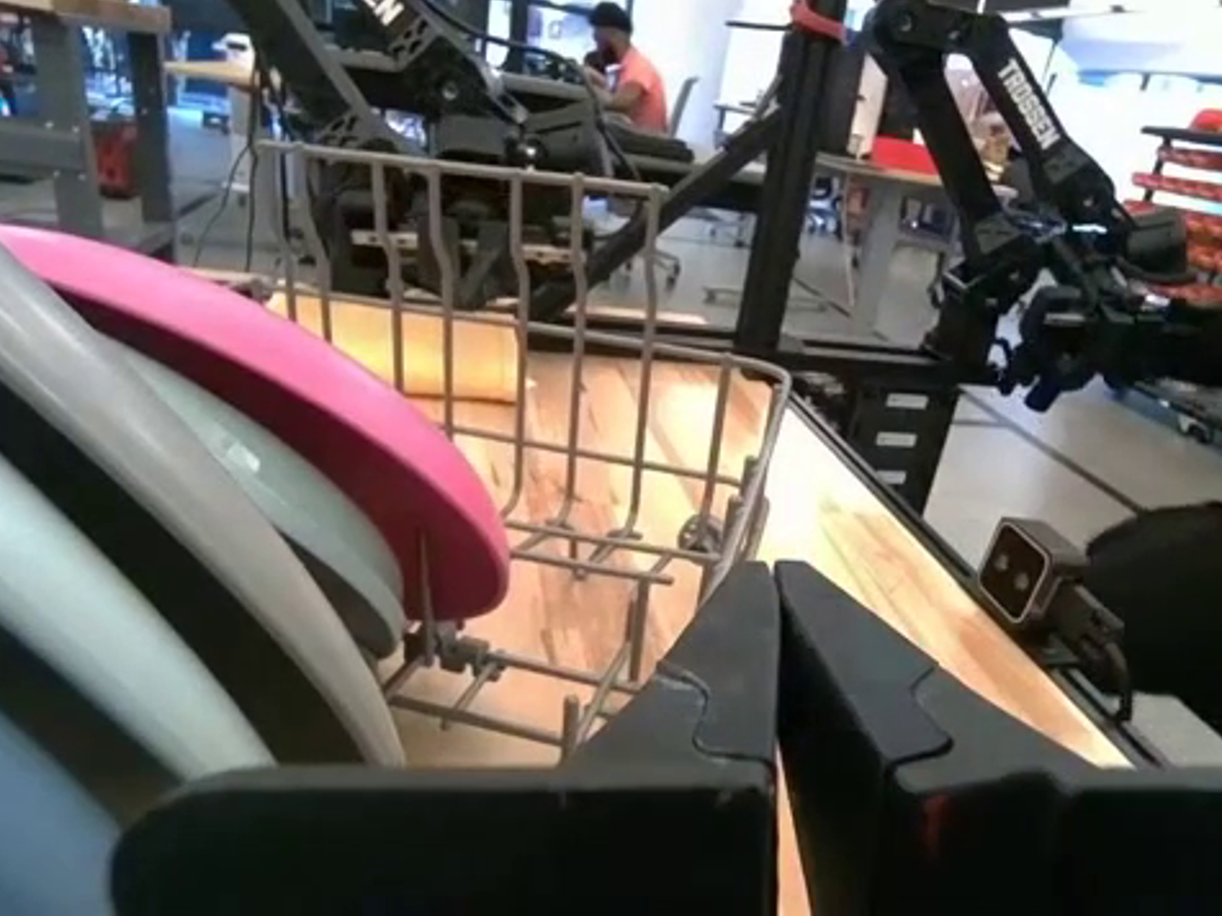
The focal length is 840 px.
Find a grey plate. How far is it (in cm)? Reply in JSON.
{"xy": [312, 513], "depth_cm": 19.4}
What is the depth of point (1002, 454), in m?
3.44
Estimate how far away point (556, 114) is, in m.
0.66
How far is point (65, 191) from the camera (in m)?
2.22
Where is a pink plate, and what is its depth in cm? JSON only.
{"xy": [173, 315], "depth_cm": 17.9}
